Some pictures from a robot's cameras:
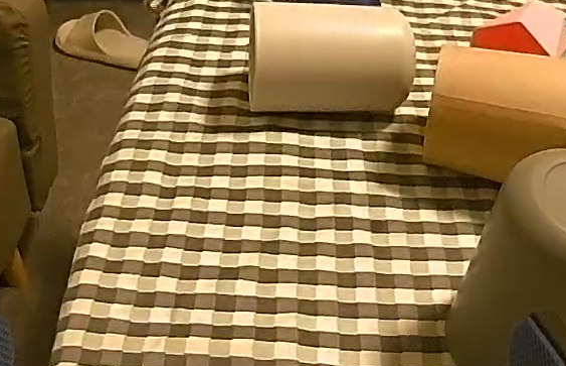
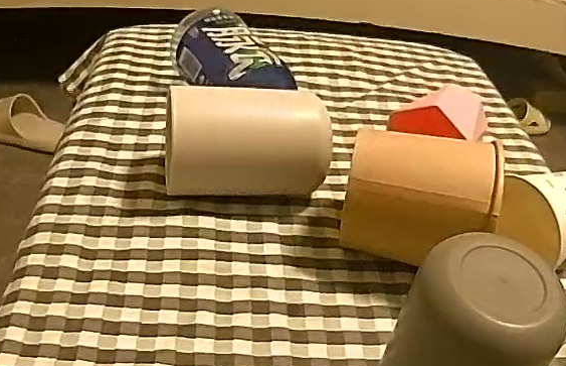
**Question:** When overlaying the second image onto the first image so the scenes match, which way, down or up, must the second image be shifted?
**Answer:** up

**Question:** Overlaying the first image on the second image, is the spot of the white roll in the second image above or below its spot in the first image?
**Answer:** below

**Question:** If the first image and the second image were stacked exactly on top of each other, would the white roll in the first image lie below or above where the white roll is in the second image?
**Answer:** above

